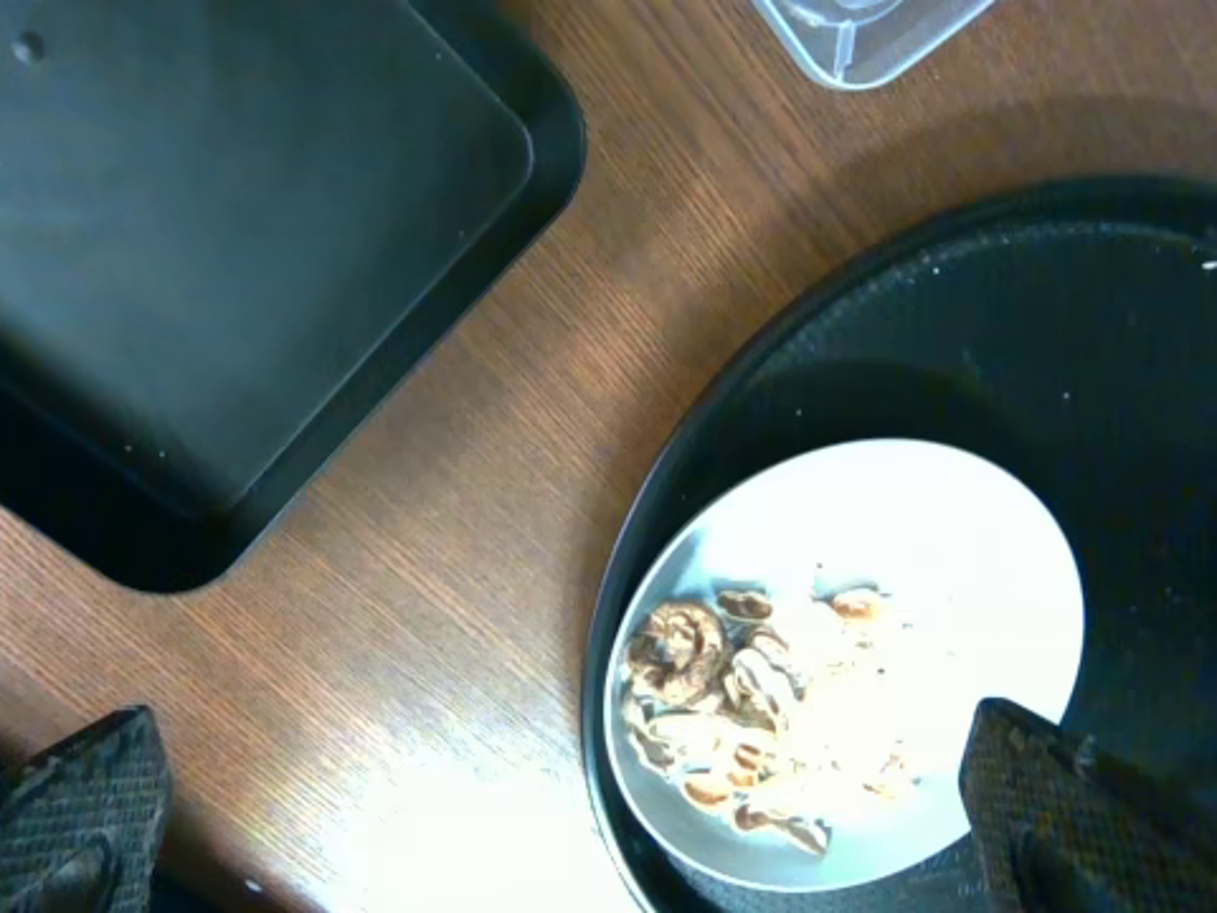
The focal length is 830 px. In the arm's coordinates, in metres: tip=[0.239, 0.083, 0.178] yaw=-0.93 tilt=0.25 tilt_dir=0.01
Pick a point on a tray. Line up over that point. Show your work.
Tray: pixel (1109, 330)
Spot straight below the gripper: (487, 416)
Gap right in the picture: about 0.227 m
Gap up in the picture: about 0.028 m
Picture right, in the arm's axes = (cos(yaw), sin(yaw)) = (cos(-0.93), sin(-0.93)) = (0.598, -0.802)
Picture up, in the arm's axes = (-sin(yaw), cos(yaw)) = (0.802, 0.598)
Move = gap right * picture right + gap up * picture up = 0.227 * (0.598, -0.802) + 0.028 * (0.802, 0.598) = (0.158, -0.165) m
New position = tip + move = (0.239, 0.083) + (0.158, -0.165) = (0.397, -0.082) m
Distance to move = sqrt(0.158^2 + (-0.165)^2) = 0.228 m
Lined up already (within 0.02 m)? 0.228 >= 0.02, so no
